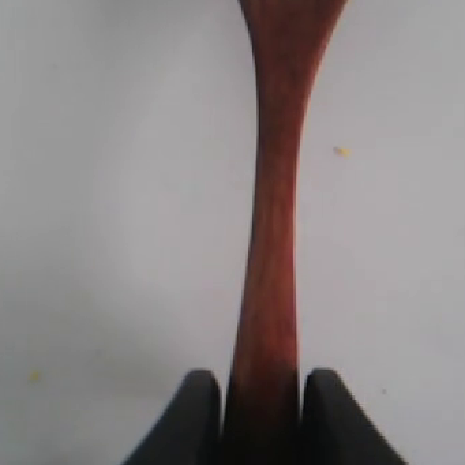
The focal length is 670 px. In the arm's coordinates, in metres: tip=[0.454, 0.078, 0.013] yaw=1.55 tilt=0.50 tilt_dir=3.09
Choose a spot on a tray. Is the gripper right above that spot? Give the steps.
Tray: at (37, 214)
Where the gripper would land: (261, 418)
Error right in the picture ≈ -0.049 m
Error up in the picture ≈ 0.040 m
Picture right, in the arm's axes = (cos(yaw), sin(yaw)) = (cos(1.55), sin(1.55)) = (0.021, 1.000)
Picture up, in the arm's axes = (-sin(yaw), cos(yaw)) = (-1.000, 0.021)
Move = error right × picture right + error up × picture up = -0.049 × (0.021, 1.000) + 0.040 × (-1.000, 0.021) = (-0.041, -0.048) m
New position = tip + move = (0.454, 0.078) + (-0.041, -0.048) = (0.413, 0.030) m
Length of the move = √((-0.041)² + (-0.048)²) = 0.063 m
Lined up (within 0.02 m)? 0.063 ≥ 0.02, so no
